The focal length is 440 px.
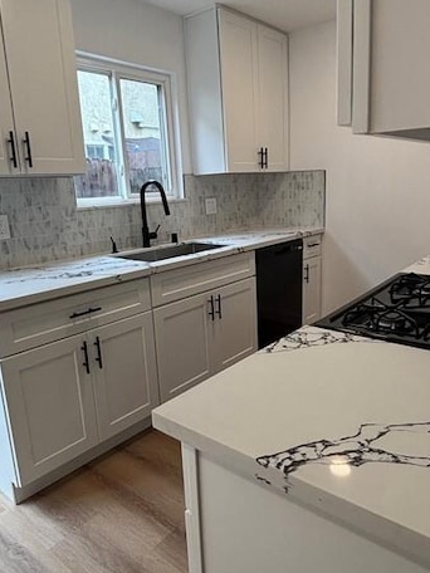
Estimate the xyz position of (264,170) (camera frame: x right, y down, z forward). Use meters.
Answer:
(0.40, -0.93, 3.44)

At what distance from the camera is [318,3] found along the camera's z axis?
2874mm

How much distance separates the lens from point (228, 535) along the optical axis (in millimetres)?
811

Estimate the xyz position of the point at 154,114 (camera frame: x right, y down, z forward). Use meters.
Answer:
(-0.43, -1.22, 3.10)

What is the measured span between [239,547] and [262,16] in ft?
11.0

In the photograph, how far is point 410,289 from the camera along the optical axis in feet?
4.84

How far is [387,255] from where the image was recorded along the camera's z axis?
10.8 ft

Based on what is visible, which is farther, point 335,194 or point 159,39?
point 335,194

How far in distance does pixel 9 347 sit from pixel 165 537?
0.97 meters

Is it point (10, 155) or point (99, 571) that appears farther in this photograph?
point (10, 155)

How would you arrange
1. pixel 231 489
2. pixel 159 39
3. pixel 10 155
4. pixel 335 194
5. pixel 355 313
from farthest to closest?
pixel 335 194, pixel 159 39, pixel 10 155, pixel 355 313, pixel 231 489

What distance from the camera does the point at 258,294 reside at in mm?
3048

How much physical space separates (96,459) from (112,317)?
744 millimetres

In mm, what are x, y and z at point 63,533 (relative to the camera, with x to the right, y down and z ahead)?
(-603, 991, 1805)

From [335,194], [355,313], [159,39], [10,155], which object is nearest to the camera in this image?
[355,313]

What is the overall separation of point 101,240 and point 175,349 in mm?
839

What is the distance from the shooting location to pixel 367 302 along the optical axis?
1.37 meters

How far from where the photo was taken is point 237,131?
10.3ft

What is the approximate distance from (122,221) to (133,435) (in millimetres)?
1318

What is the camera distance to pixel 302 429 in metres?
0.74

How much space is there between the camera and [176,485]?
6.66ft

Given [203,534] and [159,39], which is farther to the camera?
[159,39]

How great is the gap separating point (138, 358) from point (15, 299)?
753 mm
